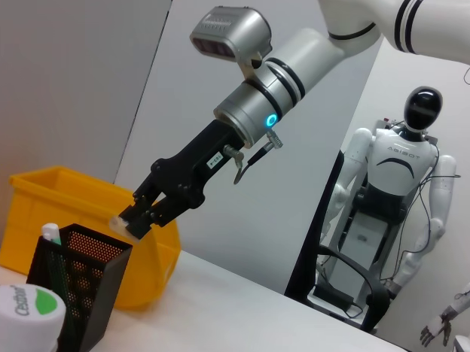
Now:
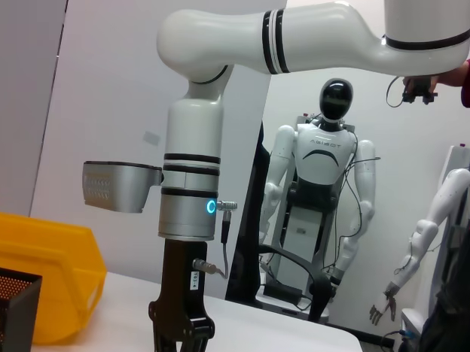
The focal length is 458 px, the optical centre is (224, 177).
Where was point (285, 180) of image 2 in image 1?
[353, 183]
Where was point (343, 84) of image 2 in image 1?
[433, 94]
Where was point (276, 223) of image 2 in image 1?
[336, 225]
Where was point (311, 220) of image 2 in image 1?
[375, 228]
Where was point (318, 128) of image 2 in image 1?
[398, 136]
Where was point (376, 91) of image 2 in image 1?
[467, 105]
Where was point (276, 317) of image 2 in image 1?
[336, 323]
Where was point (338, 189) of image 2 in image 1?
[409, 202]
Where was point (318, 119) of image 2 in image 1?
[400, 126]
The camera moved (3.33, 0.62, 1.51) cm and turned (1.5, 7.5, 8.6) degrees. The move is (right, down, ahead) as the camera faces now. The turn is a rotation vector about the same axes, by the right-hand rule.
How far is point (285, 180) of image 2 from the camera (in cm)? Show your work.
In image 1: (353, 183)
Lens distortion: small
With the camera's turn undone = (353, 183) rotated by (-1.5, -7.5, -8.6) degrees = (291, 180)
Parallax in x = 291 - 285 = 6 px, too small to triangulate
Depth ≈ 249.5 cm
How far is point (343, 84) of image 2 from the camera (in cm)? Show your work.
In image 1: (433, 94)
Lens distortion: small
With the camera's turn undone = (433, 94) rotated by (-1.5, -7.5, -8.6) degrees = (351, 86)
Parallax in x = 351 - 343 = 8 px, too small to triangulate
Depth ≈ 216.5 cm
